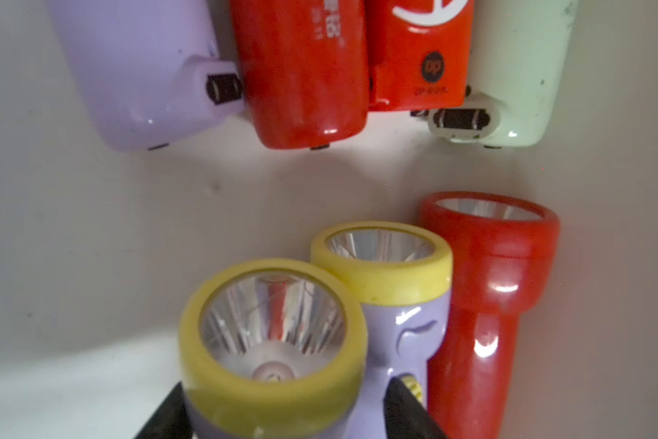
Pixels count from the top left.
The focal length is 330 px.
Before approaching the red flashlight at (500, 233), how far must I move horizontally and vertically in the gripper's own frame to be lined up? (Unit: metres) 0.068 to the right, 0.034 up
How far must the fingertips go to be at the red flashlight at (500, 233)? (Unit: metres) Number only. 0.081
